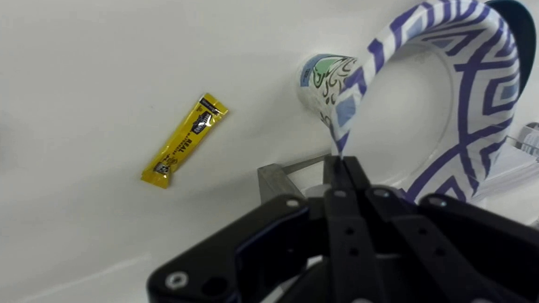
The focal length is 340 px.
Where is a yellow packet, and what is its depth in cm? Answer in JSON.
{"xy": [184, 140], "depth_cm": 34.7}
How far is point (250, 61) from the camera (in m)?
0.34
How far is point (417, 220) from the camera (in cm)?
10.3
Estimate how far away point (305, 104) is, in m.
0.38
